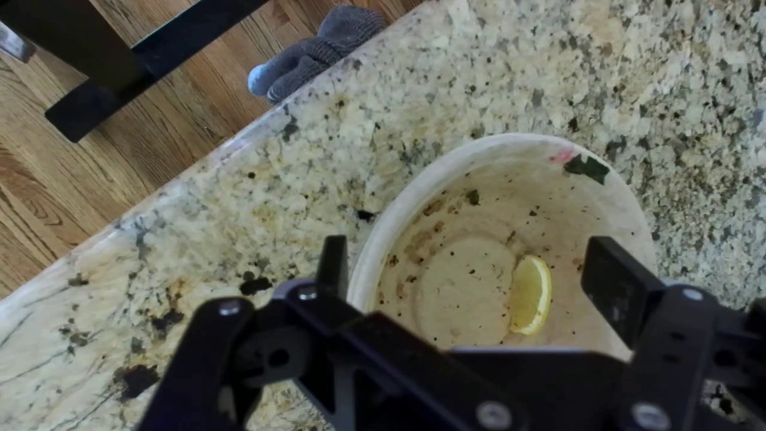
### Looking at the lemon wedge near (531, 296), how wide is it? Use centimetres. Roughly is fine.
3 centimetres.

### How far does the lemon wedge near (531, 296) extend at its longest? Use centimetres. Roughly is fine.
5 centimetres.

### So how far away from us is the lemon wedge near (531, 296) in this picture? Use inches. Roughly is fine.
11 inches.

